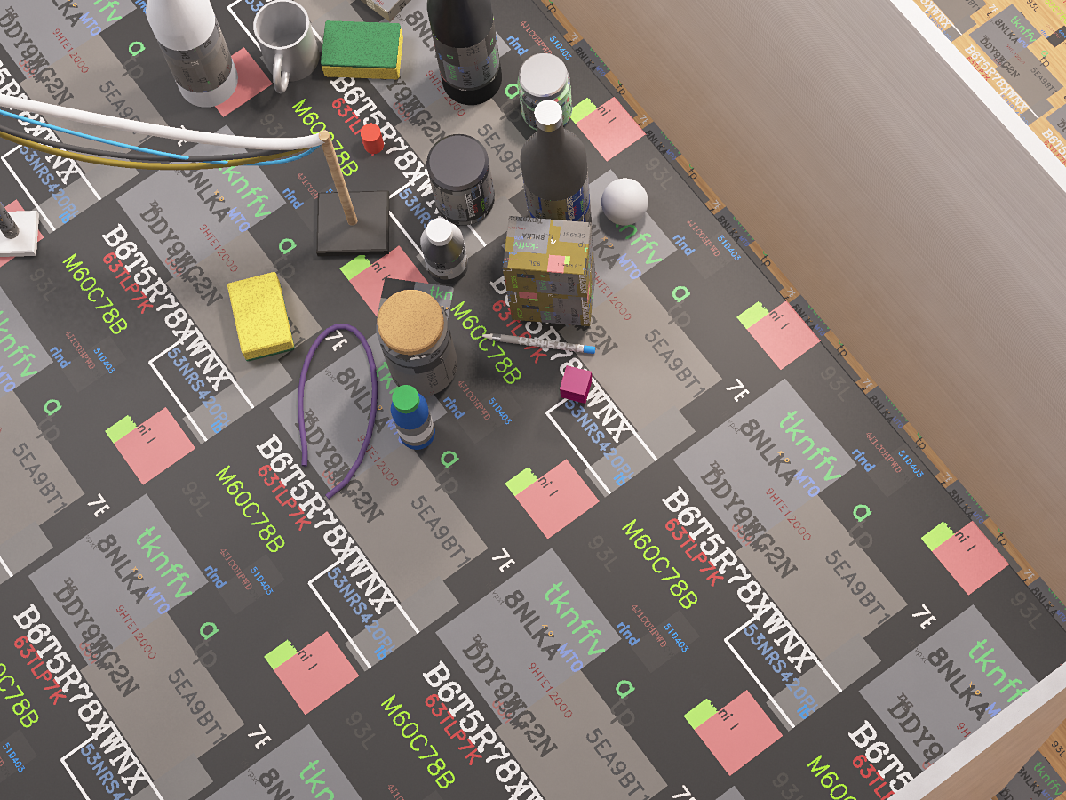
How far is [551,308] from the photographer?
8.627ft

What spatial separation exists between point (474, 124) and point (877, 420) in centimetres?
62.3

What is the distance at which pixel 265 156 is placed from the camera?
2542mm

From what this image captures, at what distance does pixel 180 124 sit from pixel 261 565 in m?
0.587

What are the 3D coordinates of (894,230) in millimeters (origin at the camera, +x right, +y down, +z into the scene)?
(492, -230, 3017)

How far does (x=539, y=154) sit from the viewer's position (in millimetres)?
2498

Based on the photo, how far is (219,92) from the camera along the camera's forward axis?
9.099ft

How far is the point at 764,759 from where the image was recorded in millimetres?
2489

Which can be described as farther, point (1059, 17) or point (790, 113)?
point (1059, 17)

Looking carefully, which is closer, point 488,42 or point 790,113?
point 488,42

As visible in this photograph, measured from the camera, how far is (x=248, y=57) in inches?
110.88

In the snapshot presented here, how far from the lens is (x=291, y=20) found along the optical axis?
2.786 m

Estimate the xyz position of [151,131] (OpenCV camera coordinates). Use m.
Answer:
(-0.424, -0.299, 2.469)

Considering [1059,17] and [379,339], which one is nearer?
[379,339]

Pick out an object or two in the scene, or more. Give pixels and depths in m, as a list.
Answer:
- cube [576, 384]: 2.615 m
- box [549, 270]: 2.520 m

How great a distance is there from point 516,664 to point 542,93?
68.2cm

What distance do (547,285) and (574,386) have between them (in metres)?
0.131

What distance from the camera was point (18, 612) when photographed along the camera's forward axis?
8.514 ft
